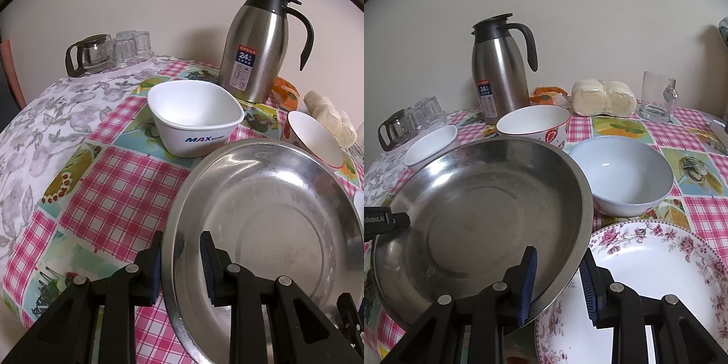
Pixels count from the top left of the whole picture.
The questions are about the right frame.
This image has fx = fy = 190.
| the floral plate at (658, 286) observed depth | 12.3cm. |
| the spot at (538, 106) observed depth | 30.8cm. |
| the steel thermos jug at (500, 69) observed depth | 34.6cm. |
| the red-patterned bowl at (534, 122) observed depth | 31.3cm. |
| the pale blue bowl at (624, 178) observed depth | 21.3cm. |
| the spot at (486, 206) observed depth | 19.3cm. |
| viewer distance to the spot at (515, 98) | 39.9cm. |
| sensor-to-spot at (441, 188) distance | 21.7cm. |
